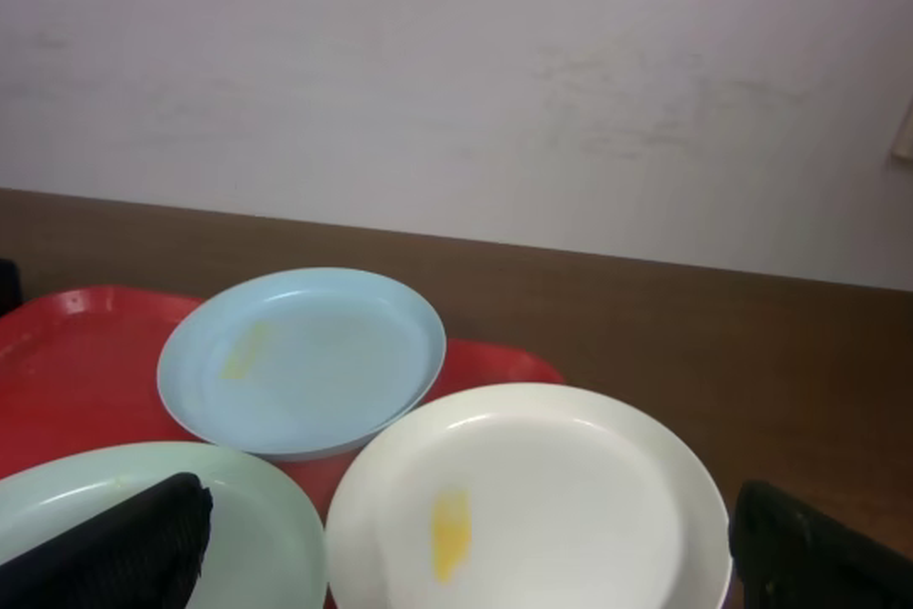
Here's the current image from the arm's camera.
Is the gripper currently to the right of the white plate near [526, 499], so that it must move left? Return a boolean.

false

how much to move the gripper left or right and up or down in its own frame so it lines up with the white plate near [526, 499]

Shift 0.030 m to the right and 0.141 m down.

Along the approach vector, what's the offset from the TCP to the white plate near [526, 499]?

The white plate near [526, 499]: 0.146 m.

